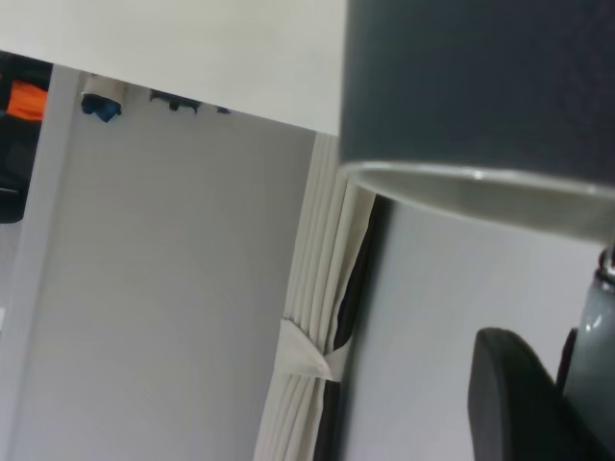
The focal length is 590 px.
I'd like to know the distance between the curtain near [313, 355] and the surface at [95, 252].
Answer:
about 0.59 metres
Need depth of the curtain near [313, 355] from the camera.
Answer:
about 1.20 metres
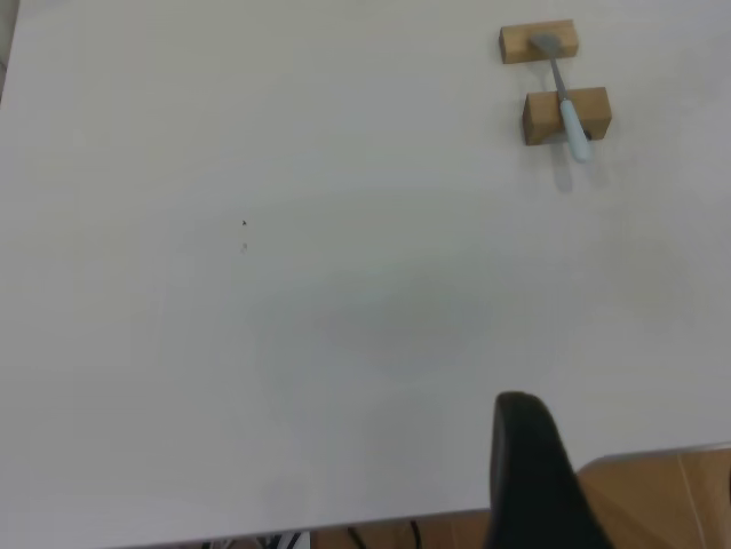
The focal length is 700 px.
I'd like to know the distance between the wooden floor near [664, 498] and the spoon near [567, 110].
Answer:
about 0.95 metres
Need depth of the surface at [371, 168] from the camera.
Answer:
about 0.57 metres
